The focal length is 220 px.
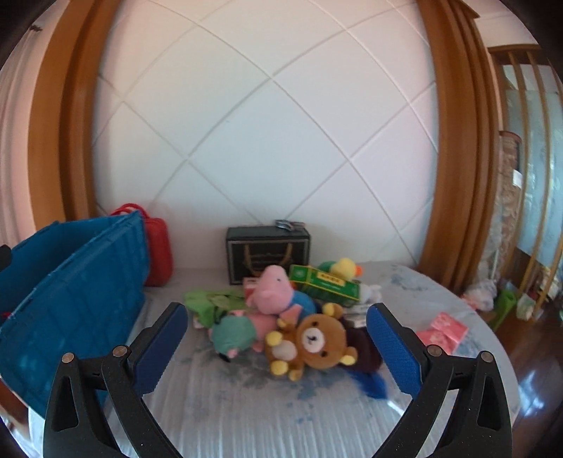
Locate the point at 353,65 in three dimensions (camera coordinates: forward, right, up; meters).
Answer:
(0.612, 0.299, 0.690)

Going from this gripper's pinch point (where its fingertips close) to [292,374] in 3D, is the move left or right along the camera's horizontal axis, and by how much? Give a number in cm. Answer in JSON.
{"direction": "right", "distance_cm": 2.9}

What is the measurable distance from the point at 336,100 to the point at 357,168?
28.2cm

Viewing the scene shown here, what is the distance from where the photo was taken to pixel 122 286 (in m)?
0.400

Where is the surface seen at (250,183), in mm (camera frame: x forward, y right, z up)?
(761, -97, 204)

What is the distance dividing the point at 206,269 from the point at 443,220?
1075 mm

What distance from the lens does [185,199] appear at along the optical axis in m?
0.752

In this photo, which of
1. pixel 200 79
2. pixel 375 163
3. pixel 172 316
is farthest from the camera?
pixel 375 163

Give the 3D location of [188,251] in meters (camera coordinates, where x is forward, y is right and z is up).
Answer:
(0.827, -0.362, -0.048)

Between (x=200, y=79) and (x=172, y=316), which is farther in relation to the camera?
(x=200, y=79)

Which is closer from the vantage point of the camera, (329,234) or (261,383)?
(261,383)

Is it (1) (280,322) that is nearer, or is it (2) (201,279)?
(1) (280,322)

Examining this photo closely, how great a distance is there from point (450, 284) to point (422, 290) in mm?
462

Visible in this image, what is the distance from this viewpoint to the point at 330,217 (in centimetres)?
84.2

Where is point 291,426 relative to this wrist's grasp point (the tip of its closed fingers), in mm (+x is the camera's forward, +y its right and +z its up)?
(167, 26, -314)

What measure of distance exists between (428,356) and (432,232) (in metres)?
1.002

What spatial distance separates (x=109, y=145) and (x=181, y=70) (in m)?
0.411

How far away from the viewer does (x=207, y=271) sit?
835 millimetres

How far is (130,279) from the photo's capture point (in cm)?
44.8

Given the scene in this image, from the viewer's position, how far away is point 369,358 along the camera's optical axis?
1.305ft

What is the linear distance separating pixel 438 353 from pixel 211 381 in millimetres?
469

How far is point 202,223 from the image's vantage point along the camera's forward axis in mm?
793

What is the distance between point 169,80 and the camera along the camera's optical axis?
1.868 ft

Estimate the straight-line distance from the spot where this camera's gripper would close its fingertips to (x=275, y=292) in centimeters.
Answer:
36.5

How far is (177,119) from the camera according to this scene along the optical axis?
2.090 ft

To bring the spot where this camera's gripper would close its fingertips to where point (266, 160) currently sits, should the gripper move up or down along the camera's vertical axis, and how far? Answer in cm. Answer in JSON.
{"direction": "up", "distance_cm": 32.0}

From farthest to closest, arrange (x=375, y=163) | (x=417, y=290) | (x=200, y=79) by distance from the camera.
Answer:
(x=375, y=163) > (x=417, y=290) > (x=200, y=79)
